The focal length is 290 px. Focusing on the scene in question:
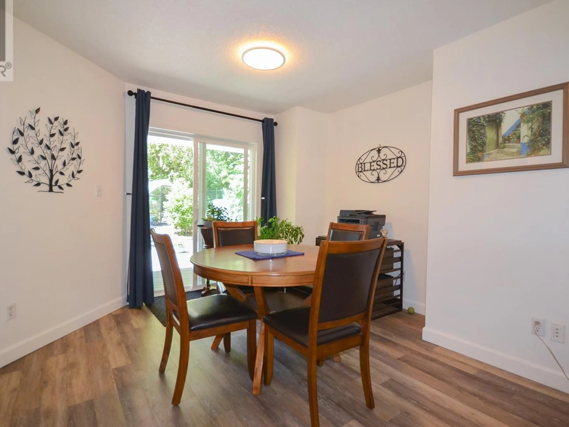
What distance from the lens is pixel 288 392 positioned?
1.73m

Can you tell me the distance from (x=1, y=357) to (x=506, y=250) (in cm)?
353

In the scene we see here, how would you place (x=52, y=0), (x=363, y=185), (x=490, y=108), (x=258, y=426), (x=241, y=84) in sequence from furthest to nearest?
(x=363, y=185) → (x=241, y=84) → (x=490, y=108) → (x=52, y=0) → (x=258, y=426)

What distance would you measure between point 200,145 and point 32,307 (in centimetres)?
242

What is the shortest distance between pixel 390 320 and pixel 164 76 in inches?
133

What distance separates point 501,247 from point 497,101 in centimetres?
103

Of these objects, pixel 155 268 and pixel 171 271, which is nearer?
pixel 171 271

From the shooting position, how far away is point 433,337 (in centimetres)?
245

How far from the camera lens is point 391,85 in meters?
3.19

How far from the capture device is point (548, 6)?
1.91m

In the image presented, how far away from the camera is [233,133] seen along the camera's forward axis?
3958 millimetres

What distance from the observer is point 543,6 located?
1.93m

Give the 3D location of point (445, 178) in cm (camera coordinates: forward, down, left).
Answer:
(242, -29, -130)

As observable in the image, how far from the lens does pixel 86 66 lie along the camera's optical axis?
2.59 metres

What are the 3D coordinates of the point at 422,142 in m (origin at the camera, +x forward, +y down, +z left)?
(3.14, -0.76, -1.46)

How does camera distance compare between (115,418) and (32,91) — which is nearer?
(115,418)

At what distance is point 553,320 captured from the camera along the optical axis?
191 cm

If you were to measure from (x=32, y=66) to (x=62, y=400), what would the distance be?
7.54 ft

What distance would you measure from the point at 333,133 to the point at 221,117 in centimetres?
156

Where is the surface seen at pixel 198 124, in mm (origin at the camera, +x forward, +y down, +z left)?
(3648, -1134, 1099)

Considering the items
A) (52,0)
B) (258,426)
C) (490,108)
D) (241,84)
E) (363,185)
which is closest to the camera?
(258,426)

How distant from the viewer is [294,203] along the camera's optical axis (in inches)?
155

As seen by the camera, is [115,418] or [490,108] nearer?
[115,418]
